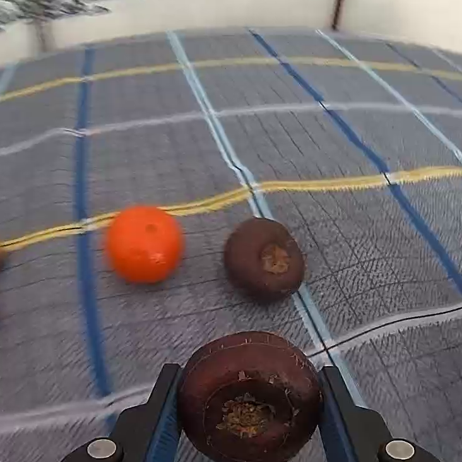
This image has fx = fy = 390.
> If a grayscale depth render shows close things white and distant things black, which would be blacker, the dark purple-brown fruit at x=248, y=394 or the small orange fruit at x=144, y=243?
the small orange fruit
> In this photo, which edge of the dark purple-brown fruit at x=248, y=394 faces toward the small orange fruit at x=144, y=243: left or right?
left
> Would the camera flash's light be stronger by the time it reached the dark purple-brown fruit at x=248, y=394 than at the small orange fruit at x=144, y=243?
yes
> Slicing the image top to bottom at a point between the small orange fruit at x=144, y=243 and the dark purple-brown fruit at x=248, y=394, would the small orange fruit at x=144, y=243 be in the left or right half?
left
